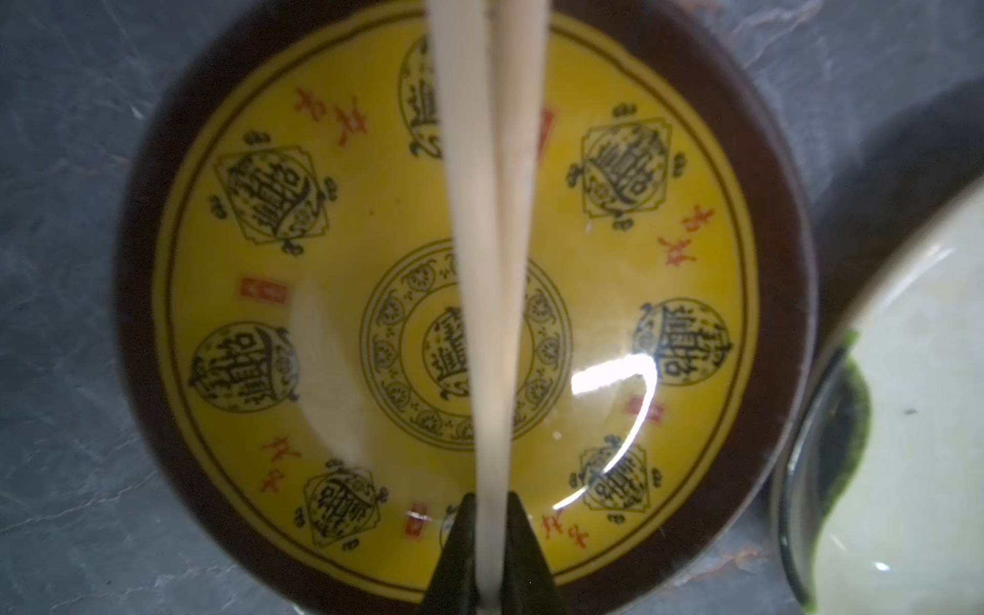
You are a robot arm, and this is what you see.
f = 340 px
1. Range to the yellow plate at (212, 319)?
3.1in.
2. What is the two-direction offset between the gripper axis and the yellow plate at (212, 319)?
Left by 2.5in and up by 2.0in.
